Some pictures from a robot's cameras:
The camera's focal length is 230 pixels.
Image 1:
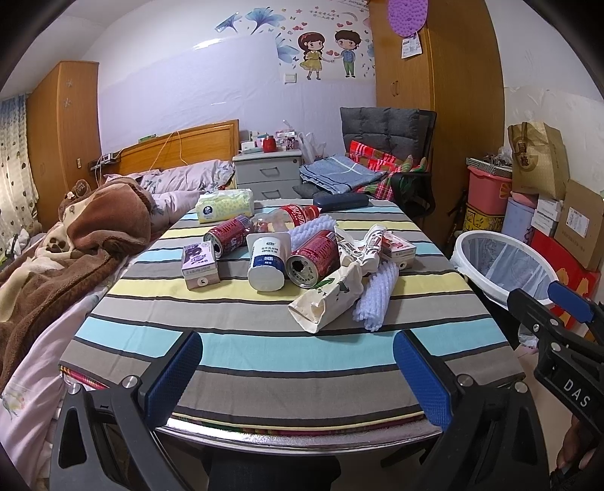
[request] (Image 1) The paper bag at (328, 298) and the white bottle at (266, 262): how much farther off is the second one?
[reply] Estimated 5.6 centimetres.
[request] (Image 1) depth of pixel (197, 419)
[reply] It's 14.9 centimetres away.
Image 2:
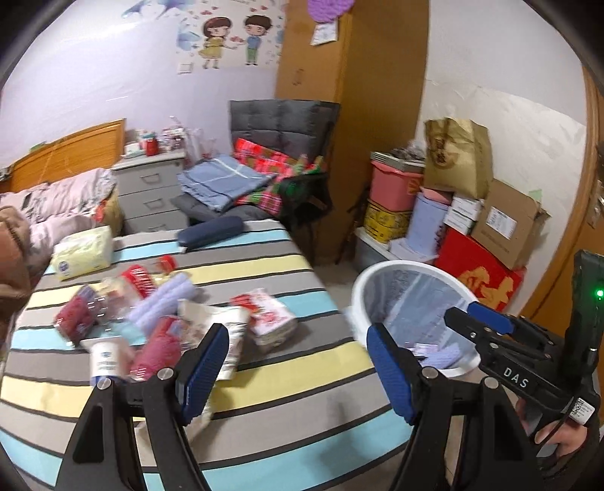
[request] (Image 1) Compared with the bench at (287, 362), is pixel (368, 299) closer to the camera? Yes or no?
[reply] No.
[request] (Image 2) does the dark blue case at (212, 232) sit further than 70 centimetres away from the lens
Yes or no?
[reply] No.
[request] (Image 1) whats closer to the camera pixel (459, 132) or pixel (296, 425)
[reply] Pixel (296, 425), it seems.
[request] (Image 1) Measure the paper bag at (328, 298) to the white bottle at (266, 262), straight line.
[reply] About 9.4 centimetres, straight-line.
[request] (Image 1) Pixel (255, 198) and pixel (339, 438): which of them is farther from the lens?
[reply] I think pixel (255, 198).
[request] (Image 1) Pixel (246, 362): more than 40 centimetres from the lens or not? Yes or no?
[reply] No.
